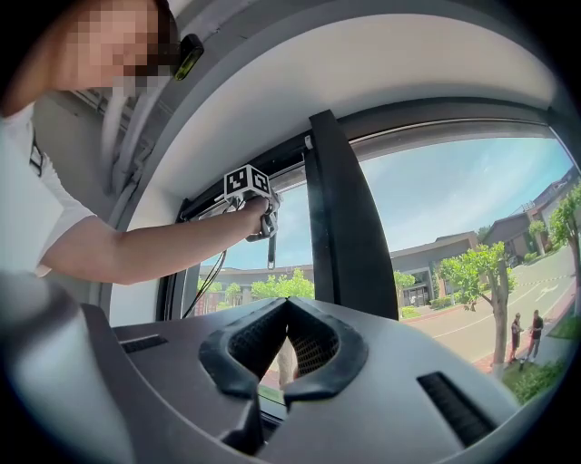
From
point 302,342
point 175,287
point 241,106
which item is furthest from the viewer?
point 175,287

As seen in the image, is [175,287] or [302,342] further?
[175,287]

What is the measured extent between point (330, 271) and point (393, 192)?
0.352 meters

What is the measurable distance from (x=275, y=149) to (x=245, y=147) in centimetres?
13.6

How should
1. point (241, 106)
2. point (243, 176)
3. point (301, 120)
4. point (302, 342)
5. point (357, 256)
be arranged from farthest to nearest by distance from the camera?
point (301, 120) → point (241, 106) → point (243, 176) → point (357, 256) → point (302, 342)

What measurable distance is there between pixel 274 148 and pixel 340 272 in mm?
511

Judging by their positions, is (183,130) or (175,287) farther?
(175,287)

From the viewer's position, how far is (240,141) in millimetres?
476

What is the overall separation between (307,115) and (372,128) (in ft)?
0.762

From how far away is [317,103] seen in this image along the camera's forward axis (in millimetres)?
348

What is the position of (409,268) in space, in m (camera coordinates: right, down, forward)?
(0.336, 0.107, 0.295)

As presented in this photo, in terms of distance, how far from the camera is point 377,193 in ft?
1.276

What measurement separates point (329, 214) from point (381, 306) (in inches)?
6.60

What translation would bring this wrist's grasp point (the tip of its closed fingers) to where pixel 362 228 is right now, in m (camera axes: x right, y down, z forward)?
(0.124, -0.055, 0.091)

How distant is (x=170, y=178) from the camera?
607mm

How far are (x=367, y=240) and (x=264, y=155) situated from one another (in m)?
0.474

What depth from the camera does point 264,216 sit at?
0.315 metres

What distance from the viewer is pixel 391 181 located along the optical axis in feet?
1.223

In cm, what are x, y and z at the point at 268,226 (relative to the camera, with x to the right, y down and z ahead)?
(-4.5, -0.9, 32.0)

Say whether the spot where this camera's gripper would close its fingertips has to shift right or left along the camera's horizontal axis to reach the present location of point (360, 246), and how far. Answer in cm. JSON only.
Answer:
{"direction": "right", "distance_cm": 11.7}

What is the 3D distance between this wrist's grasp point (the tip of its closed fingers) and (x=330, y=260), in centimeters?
14.6

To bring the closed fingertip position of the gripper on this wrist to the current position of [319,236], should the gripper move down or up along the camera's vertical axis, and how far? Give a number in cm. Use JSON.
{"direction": "up", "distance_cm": 3.9}

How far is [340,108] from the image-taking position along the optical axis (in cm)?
35.4

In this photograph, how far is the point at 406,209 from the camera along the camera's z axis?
1.083 ft

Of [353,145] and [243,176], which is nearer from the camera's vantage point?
[243,176]

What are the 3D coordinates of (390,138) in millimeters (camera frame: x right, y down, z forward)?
(369, -328, 365)

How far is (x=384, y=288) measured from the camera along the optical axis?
0.501 ft
